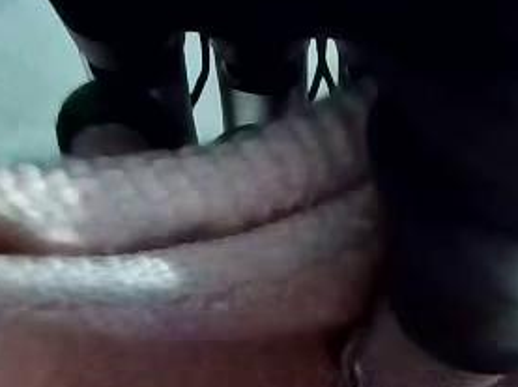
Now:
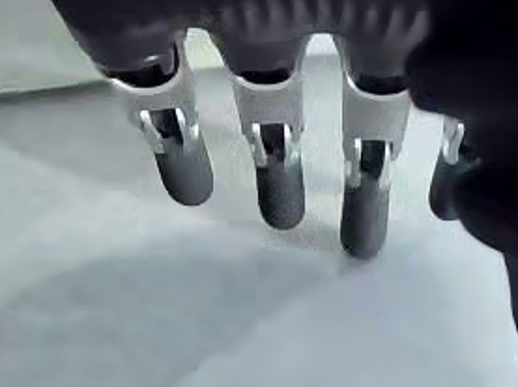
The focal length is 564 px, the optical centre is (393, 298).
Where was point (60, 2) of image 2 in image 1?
on the gripper
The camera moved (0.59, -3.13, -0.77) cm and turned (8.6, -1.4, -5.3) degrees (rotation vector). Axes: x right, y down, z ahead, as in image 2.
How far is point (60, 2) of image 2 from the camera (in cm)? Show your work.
Match in image 1: it moves with the camera, so can't triangulate
Depth: about 7.9 cm
